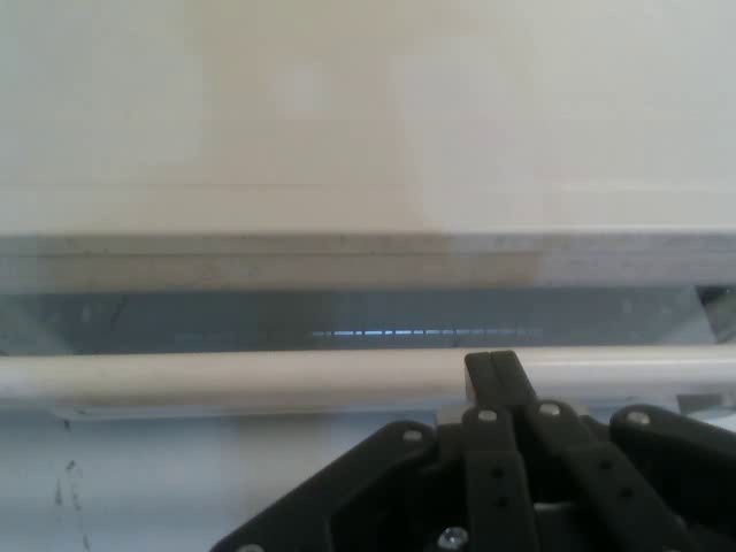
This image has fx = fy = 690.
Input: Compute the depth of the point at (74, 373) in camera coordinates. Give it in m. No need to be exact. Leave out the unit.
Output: 0.26
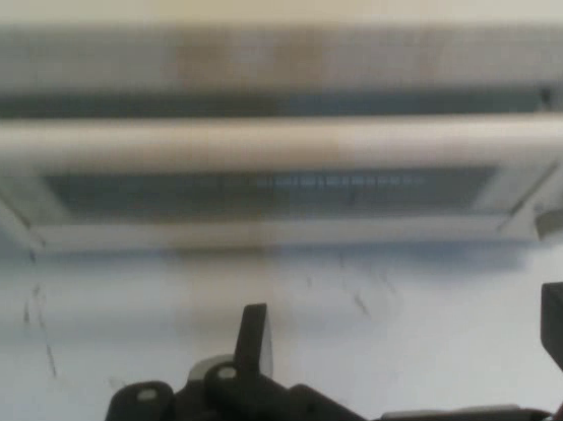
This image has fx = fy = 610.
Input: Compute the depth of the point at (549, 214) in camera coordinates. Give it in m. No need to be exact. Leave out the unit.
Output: 0.50
